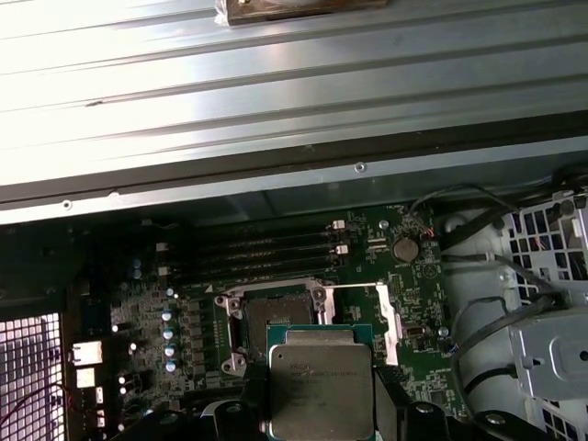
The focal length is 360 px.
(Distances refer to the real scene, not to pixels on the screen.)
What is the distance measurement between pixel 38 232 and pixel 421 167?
0.22 meters

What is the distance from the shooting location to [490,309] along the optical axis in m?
0.31

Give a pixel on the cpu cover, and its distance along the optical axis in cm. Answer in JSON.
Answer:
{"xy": [384, 303], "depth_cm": 29.8}

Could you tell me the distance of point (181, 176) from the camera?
167mm

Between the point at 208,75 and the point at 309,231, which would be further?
the point at 208,75

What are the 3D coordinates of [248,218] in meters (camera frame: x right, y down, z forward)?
(-0.039, -0.006, 0.310)

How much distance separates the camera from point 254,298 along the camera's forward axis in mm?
306

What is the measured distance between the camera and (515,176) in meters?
0.27

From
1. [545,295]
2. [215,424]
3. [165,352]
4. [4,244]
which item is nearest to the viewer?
[215,424]

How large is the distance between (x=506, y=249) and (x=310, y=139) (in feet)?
0.66

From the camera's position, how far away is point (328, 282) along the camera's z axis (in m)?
0.30

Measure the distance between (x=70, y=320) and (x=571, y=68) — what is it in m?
0.49

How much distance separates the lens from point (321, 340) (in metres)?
0.15

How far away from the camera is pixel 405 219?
0.31 meters

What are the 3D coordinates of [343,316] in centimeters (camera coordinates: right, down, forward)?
(4.1, 7.6, 30.3)

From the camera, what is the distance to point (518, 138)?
165 millimetres

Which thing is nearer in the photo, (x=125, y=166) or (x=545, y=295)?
(x=545, y=295)

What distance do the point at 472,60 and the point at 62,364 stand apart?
0.44 meters
